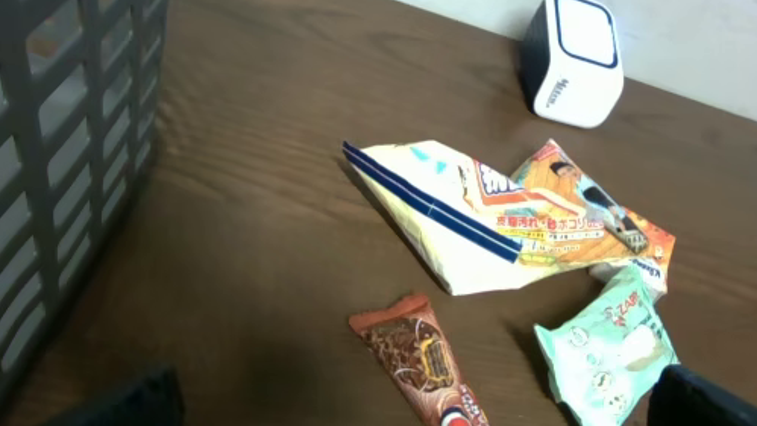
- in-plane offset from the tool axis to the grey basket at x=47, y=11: 8.9cm to the left, 6.5cm up
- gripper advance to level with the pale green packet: 16.1cm
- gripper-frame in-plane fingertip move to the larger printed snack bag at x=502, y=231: 5.6cm to the right, 6.9cm down
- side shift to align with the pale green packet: 11.9cm to the right
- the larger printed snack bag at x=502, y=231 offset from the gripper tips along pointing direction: 20.0cm
